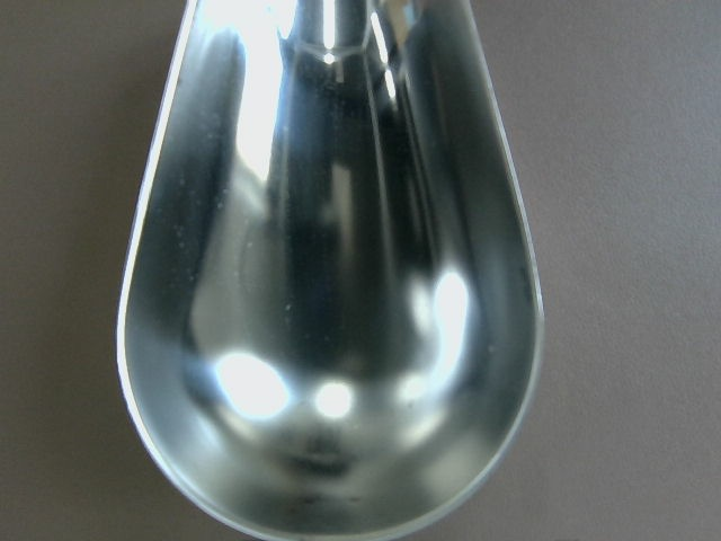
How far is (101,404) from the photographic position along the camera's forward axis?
164 mm

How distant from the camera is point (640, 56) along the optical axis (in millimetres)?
156

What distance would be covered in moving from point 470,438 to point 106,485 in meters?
0.116

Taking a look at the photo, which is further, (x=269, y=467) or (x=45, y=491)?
(x=45, y=491)

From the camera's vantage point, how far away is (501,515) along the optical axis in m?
0.163

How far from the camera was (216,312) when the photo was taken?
0.451 feet

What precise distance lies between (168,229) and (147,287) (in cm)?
1.6

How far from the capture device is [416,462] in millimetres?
138

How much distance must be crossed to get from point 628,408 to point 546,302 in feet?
0.137

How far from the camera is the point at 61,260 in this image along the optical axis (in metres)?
0.161

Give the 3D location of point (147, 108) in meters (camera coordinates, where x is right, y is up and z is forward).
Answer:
(-0.065, 0.049, 0.158)

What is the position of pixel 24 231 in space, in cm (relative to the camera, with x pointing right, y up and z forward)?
(-10.5, 1.2, 16.1)

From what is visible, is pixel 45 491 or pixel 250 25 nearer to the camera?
pixel 250 25

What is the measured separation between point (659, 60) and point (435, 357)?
0.112m

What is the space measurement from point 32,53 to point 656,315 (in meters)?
0.207

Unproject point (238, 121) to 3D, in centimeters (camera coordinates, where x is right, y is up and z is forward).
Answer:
(-3.3, 3.9, 13.9)

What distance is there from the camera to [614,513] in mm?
163

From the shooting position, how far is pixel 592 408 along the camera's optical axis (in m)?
0.161

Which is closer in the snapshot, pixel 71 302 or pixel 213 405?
pixel 213 405

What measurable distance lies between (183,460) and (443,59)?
4.83 inches

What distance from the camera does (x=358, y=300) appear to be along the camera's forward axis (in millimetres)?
142
